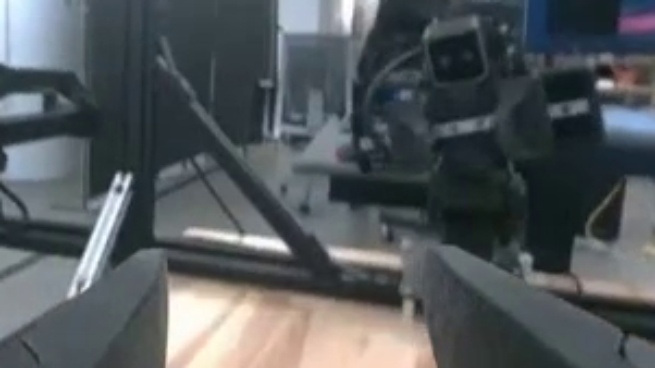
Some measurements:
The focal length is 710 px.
Seen from the camera, of the surface at (79, 275) and the surface at (40, 218) the further one is the surface at (40, 218).
Looking through the camera, the surface at (501, 133) is about 54.4 centimetres away.
The z-distance from the camera to the surface at (438, 25) is 55.9 centimetres.
The surface at (142, 123) has a depth from the camera of 76.4 centimetres.
The depth of the surface at (136, 244) is 78.8 centimetres.
